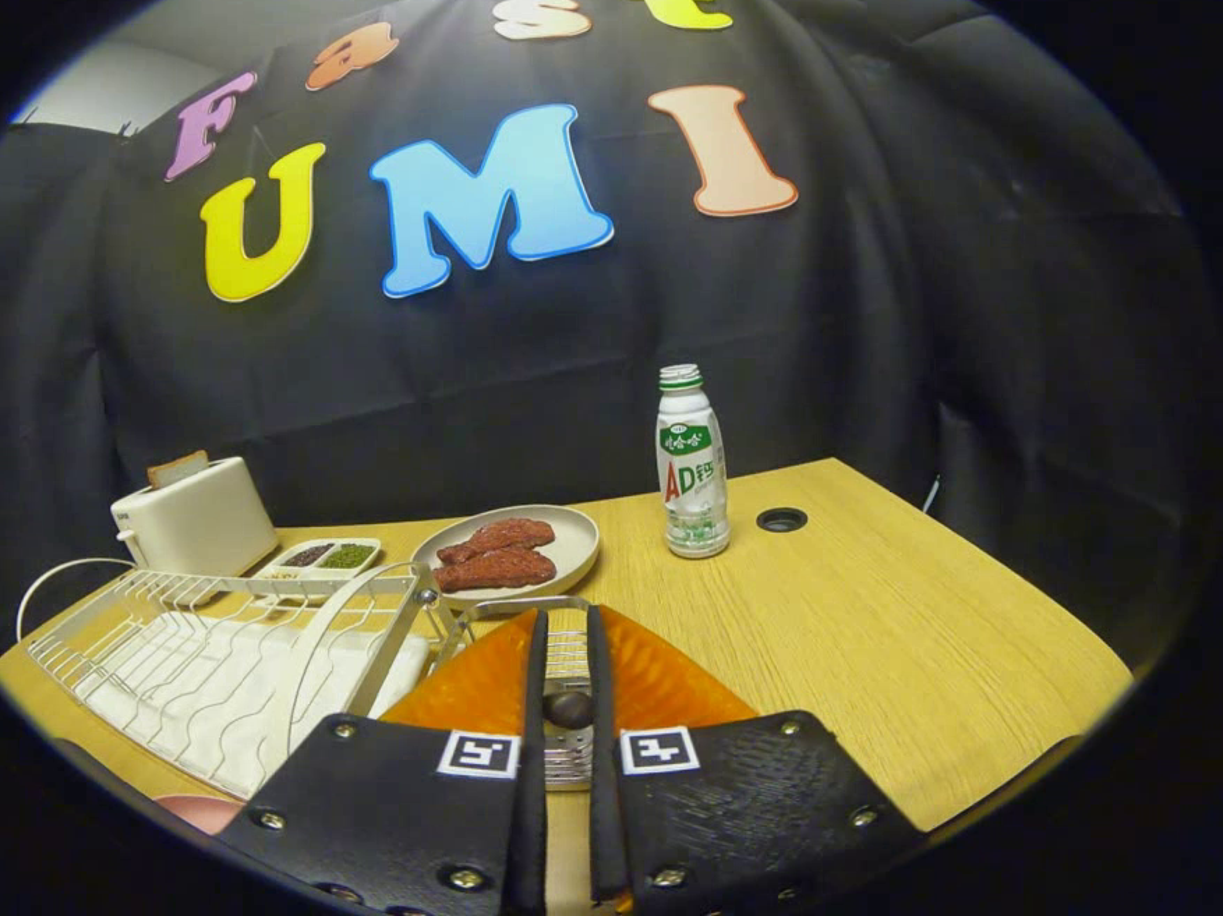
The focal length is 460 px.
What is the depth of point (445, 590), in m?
0.389
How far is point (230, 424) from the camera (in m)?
0.631
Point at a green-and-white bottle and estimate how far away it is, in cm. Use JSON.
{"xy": [688, 432], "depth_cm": 35.8}
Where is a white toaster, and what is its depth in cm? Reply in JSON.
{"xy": [193, 523], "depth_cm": 39.8}
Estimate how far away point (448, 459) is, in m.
0.615
